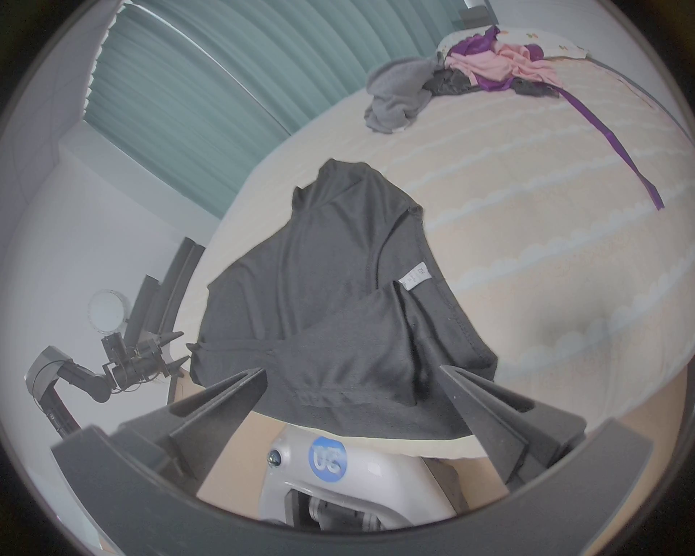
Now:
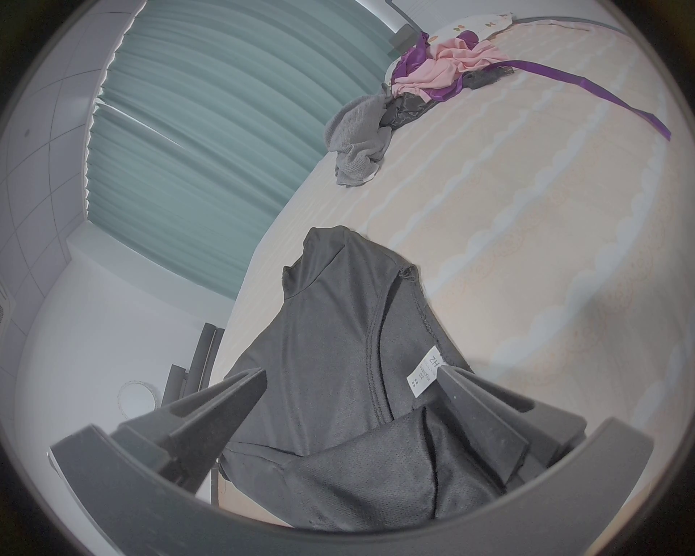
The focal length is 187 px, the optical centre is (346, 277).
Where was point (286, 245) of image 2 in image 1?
[296, 168]
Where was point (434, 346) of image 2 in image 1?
[423, 262]
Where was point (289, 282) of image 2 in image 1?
[298, 201]
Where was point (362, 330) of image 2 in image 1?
[367, 244]
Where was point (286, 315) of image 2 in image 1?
[291, 228]
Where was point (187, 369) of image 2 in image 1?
[160, 281]
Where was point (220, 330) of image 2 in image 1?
[200, 246]
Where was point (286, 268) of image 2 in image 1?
[297, 189]
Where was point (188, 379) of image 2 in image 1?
[160, 291]
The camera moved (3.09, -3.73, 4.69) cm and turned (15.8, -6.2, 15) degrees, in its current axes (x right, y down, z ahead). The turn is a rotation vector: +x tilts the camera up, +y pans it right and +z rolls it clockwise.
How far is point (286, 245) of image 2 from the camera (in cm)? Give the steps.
Match in image 1: (296, 168)
Lens distortion: too large to triangulate
Depth ≈ 59.6 cm
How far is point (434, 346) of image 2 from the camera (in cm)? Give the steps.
Match in image 1: (423, 262)
Lens distortion: too large to triangulate
Depth ≈ 12.0 cm
